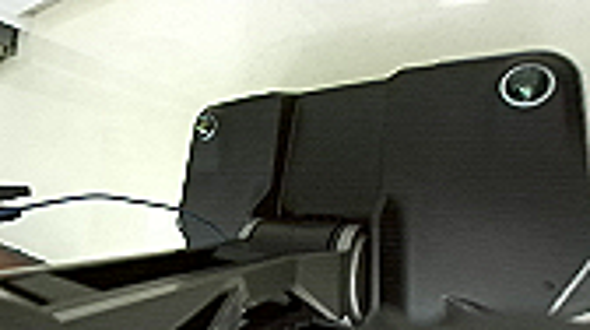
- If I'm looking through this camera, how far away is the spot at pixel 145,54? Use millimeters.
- 1262 mm
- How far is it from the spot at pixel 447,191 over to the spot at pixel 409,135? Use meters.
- 0.090 m
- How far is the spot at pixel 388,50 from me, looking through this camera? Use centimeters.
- 77.5 cm
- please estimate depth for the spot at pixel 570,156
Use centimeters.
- 35.8 cm
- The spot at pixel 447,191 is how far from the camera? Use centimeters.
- 40.7 cm
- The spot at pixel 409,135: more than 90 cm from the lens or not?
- no
